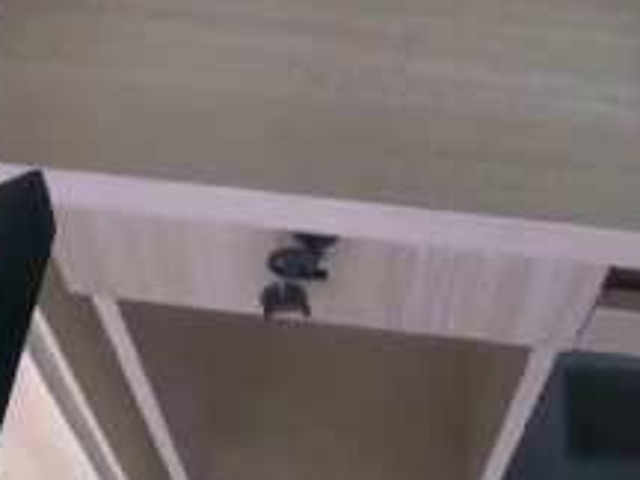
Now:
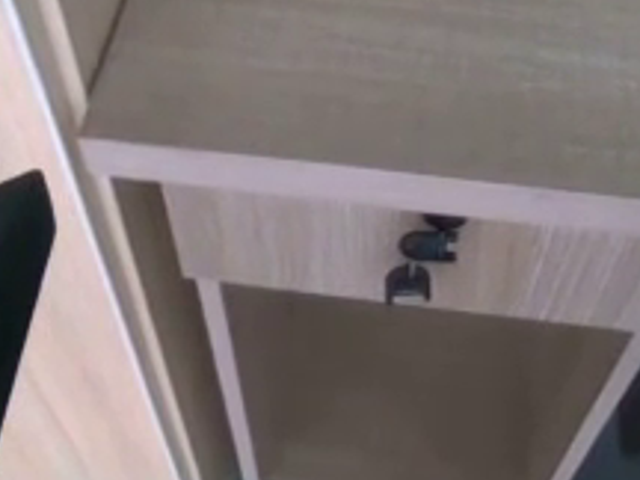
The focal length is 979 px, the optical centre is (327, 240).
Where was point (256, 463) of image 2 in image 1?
[185, 471]
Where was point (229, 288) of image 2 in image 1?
[126, 304]
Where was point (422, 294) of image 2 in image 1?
[301, 310]
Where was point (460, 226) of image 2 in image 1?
[331, 245]
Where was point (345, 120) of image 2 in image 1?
[205, 135]
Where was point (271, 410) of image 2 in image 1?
[202, 417]
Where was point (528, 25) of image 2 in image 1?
[404, 35]
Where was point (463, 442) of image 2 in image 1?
[400, 448]
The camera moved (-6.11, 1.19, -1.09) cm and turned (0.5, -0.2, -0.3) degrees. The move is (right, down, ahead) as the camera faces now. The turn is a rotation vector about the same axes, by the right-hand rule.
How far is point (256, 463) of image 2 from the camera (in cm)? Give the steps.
Match in image 1: (185, 471)
Lens distortion: small
With the camera's turn undone = (185, 471) rotated by (-0.5, 0.2, 0.3) degrees = (187, 479)
Disparity in x = 187 - 256 = -69 px
Pixels from centre = 187 - 327 = -140 px
Depth = (focal length × move right - pixels from centre × move ahead) / disparity = (979 × (-6.11) - (-140) × (-1.09)) / (-69) = (-5981.69 - 152.6) / (-69) = -6134.29 / (-69) = 88.9 cm
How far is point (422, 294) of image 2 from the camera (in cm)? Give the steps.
Match in image 1: (301, 310)
Lens distortion: small
With the camera's turn undone = (301, 310) rotated by (-0.5, 0.2, 0.3) degrees = (304, 318)
Disparity in x = 304 - 422 = -118 px
Pixels from centre = 304 - 327 = -23 px
Depth = (focal length × move right - pixels from centre × move ahead) / disparity = (979 × (-6.11) - (-23) × (-1.09)) / (-118) = (-5981.69 - 25.07) / (-118) = -6006.76 / (-118) = 50.9 cm
